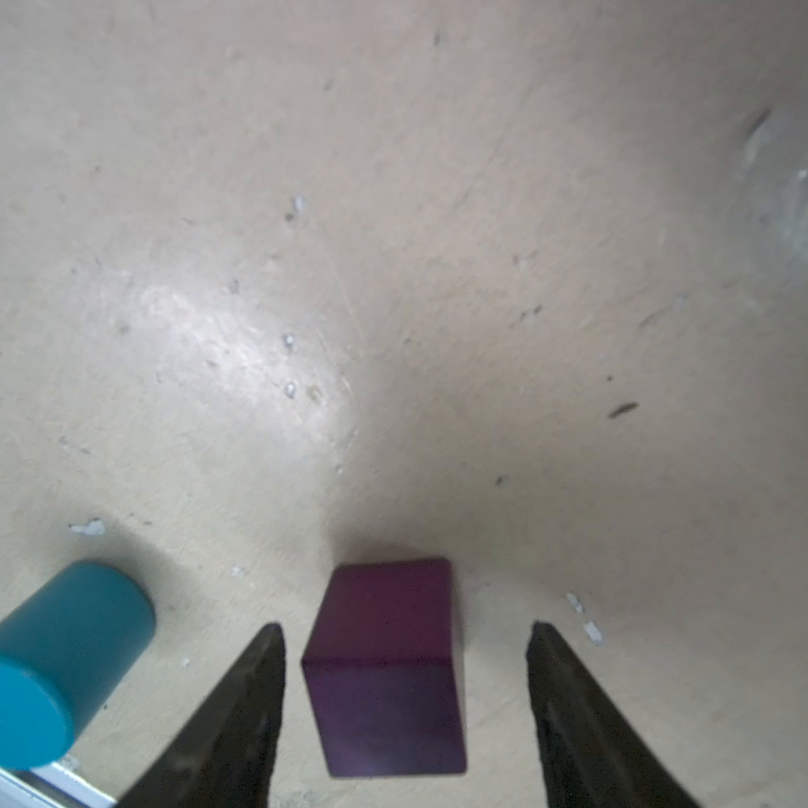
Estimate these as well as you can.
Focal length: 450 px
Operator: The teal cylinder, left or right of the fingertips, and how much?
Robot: My estimate is 0.080 m to the left.
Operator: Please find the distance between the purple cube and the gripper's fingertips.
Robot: I'd put it at 0.011 m.
